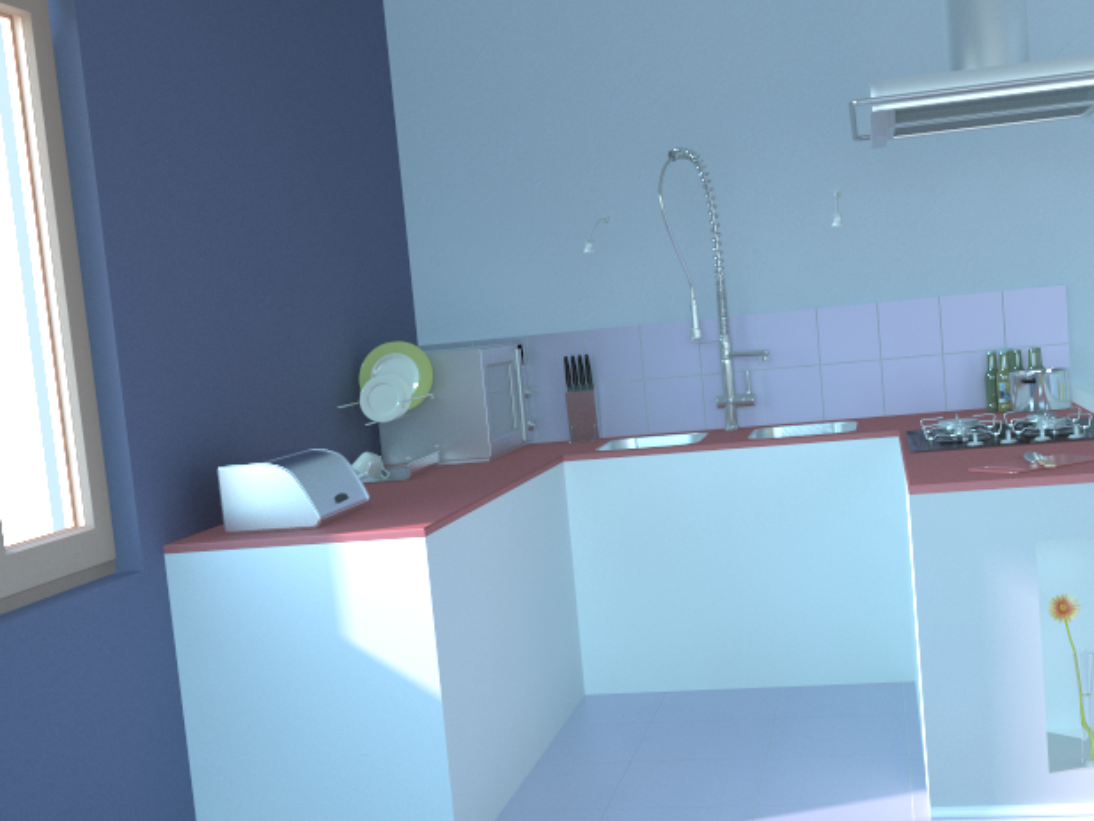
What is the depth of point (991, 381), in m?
4.878
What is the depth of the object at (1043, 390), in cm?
425.4
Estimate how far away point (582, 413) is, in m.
5.272
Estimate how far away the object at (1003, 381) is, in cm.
484.1
